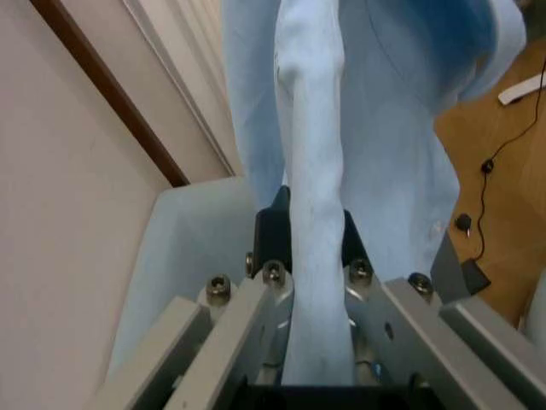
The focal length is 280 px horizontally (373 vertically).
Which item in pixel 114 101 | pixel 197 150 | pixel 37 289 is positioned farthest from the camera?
pixel 197 150

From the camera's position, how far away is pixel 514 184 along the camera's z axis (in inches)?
46.44

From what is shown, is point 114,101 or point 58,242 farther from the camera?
point 114,101

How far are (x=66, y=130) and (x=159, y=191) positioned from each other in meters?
0.267

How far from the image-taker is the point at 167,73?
1059 millimetres

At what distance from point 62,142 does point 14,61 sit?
0.447 ft

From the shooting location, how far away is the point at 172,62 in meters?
1.063

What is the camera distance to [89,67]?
69.0cm

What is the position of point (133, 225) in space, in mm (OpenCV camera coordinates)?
(-353, 37, 705)

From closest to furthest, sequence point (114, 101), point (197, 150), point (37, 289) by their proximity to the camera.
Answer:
1. point (37, 289)
2. point (114, 101)
3. point (197, 150)

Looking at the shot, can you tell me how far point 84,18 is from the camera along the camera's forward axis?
2.424 feet

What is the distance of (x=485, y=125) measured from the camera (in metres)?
1.375

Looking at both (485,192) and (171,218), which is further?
(485,192)

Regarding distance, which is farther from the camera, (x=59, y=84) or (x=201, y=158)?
(x=201, y=158)

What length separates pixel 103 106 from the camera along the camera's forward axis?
72.7 centimetres

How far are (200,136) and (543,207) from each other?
139.5 centimetres

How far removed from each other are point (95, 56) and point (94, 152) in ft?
0.618

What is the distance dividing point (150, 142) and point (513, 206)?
1401 millimetres

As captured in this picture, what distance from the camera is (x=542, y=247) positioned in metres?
1.015

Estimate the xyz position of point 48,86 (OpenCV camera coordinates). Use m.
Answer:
(-0.488, -0.196, 0.598)

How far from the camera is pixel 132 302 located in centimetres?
61.6

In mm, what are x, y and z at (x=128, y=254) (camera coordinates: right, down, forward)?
(-345, 88, 664)

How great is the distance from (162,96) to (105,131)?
1.002ft
